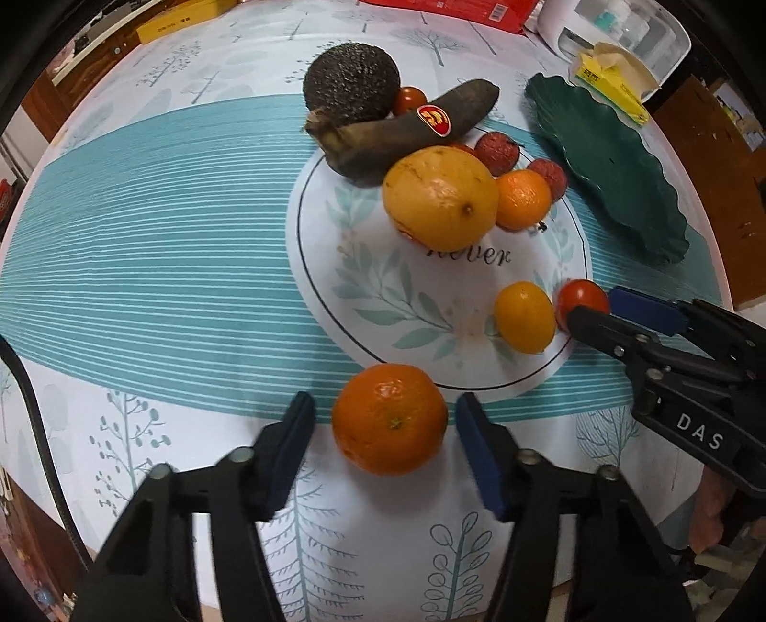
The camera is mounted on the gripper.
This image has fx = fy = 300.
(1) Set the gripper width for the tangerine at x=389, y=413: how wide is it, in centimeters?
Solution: roughly 4.3 centimeters
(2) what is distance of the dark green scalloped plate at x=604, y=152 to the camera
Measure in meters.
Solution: It's about 0.203 meters away.
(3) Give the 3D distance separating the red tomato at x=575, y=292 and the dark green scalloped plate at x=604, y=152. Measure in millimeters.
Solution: Looks like 219 millimeters.
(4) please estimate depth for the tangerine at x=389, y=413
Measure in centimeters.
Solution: Its depth is about 9.8 centimeters.
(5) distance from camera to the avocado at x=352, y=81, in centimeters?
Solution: About 11.7 centimeters from the camera.
